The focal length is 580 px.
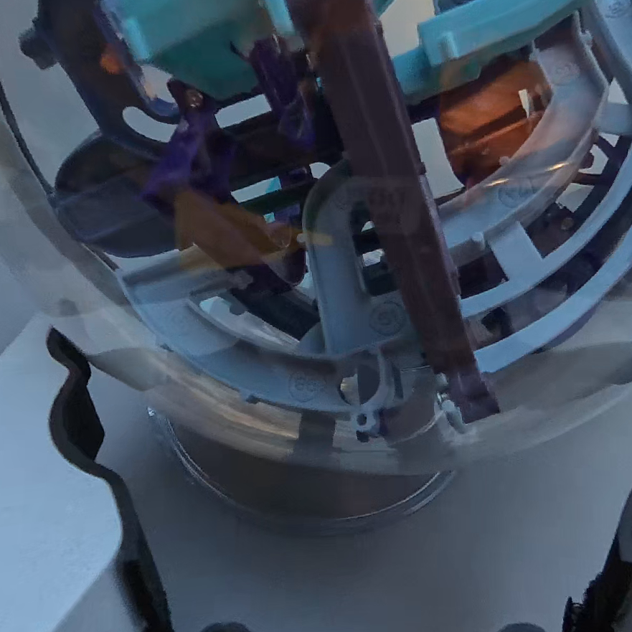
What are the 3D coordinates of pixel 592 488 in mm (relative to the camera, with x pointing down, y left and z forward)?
(58, -94, 182)

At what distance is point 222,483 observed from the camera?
17.0 cm

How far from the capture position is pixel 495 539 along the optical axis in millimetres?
169

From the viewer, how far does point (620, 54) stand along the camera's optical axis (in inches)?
2.88

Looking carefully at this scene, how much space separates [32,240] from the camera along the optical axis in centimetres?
9.6

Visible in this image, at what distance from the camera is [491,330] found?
0.087 meters

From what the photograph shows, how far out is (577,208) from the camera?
0.081 metres

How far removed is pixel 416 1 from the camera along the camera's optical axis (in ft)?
0.480

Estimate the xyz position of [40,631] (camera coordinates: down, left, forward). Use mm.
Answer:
(34, 28, 65)

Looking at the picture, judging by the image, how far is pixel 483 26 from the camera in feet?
0.228

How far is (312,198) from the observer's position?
0.265 feet
